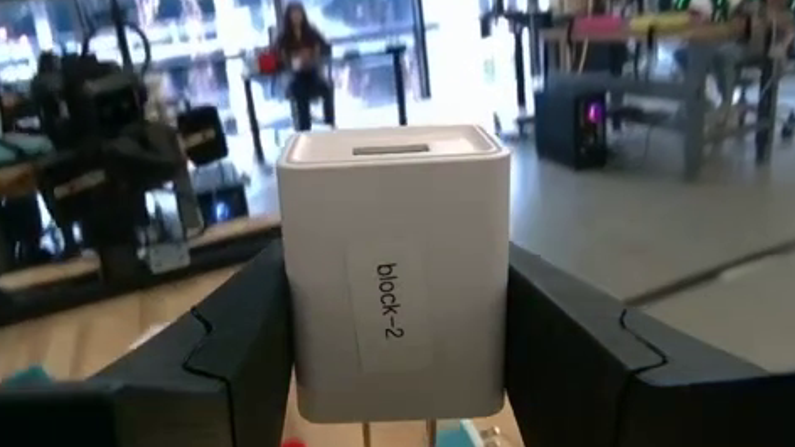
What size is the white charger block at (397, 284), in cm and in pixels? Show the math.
True size ≈ 5.1 cm
Edges: (392, 129), (403, 419)
Size in pixels = √((403 - 392)² + (419 - 129)²) = 290 px
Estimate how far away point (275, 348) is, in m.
0.08
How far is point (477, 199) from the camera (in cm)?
8.5
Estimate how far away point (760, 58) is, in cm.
295.6
